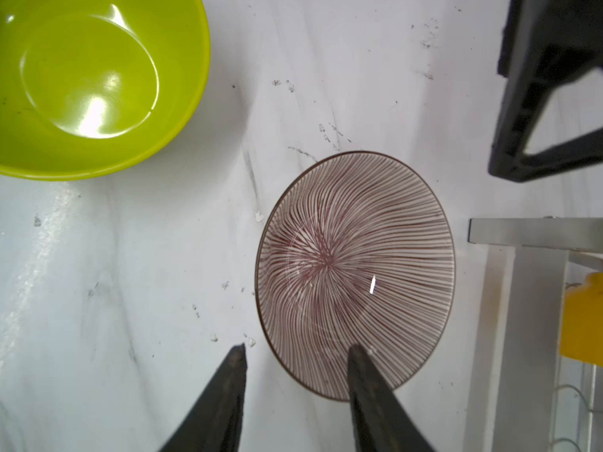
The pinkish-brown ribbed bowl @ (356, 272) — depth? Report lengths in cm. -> 18.2 cm from the camera.
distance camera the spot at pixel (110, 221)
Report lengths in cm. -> Somewhere near 14.5 cm.
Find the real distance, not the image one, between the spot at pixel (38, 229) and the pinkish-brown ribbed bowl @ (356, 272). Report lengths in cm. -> About 18.1 cm apart.
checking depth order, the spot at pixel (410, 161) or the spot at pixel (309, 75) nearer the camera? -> I'd say the spot at pixel (309, 75).
